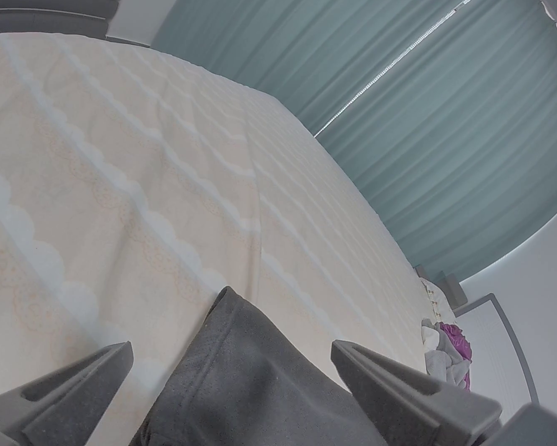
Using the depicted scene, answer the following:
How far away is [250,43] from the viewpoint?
51.86 inches

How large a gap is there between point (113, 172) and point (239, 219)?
118mm

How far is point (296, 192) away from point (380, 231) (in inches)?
28.65

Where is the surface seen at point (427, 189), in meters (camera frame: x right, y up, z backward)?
(1.056, 0.246, -1.421)

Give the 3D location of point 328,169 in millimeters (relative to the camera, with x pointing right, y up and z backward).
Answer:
(191, 202, -823)

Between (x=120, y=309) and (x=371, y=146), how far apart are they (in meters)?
1.610

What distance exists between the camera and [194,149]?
223 millimetres

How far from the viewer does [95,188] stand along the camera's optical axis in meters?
0.111

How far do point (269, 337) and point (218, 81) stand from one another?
0.630 metres

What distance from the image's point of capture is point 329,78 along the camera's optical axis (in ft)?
4.299

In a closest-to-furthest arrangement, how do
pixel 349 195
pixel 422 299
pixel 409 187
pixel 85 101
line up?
1. pixel 85 101
2. pixel 349 195
3. pixel 422 299
4. pixel 409 187

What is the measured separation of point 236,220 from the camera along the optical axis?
0.201 meters

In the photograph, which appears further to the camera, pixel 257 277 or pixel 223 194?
pixel 223 194

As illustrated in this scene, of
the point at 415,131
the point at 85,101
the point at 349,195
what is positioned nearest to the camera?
the point at 85,101

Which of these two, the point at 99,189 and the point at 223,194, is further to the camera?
the point at 223,194

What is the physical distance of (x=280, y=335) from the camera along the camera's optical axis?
0.142 meters

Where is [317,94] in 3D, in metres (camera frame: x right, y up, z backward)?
(0.289, 0.858, -1.368)

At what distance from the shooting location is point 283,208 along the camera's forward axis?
303 millimetres

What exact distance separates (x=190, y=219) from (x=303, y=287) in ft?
0.462

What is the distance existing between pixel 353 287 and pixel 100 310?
34.3 centimetres

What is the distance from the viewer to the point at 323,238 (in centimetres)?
35.5

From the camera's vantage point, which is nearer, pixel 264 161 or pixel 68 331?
pixel 68 331

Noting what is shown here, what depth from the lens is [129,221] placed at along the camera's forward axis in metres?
0.118
